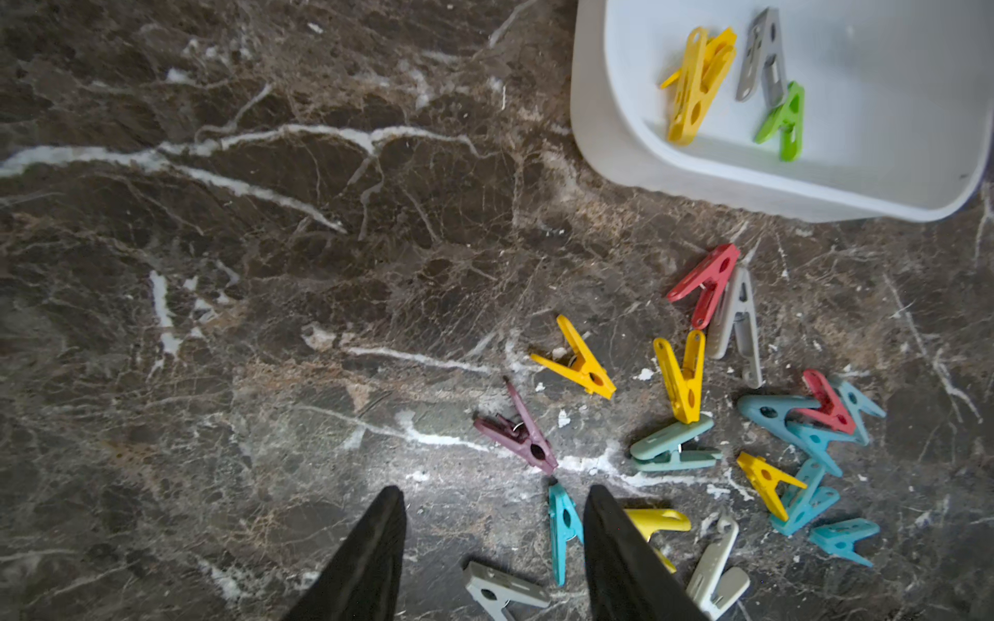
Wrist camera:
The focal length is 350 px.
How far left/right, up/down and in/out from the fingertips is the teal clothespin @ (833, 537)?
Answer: Right 10.1 inches / down 6.7 inches / forward 3.8 inches
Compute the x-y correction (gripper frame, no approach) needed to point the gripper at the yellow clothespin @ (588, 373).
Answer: Right 2.3 inches / down 1.5 inches
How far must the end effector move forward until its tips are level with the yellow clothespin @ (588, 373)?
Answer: 4.2 inches
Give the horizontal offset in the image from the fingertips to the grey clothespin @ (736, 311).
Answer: Right 6.3 inches
